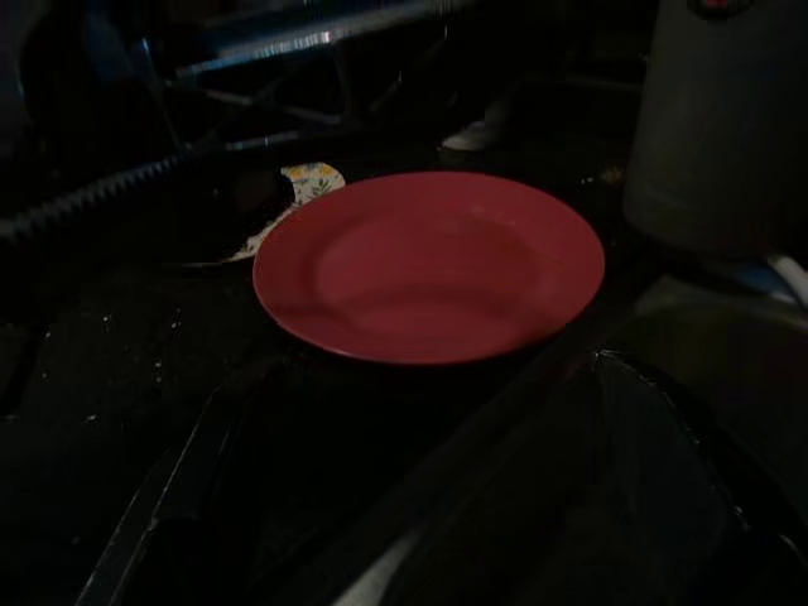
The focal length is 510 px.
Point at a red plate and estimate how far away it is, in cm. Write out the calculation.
Location: (417, 268)
Opposite edges: (254, 267), (602, 267)
Size in pixels = 602 - 254 = 348 px
Actual size: about 20.9 cm
Distance = focal length * actual size / size in pixels = 510 * 20.9 / 348 = 30.6 cm
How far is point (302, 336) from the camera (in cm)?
25.9
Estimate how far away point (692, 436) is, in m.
0.076
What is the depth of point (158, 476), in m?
0.070
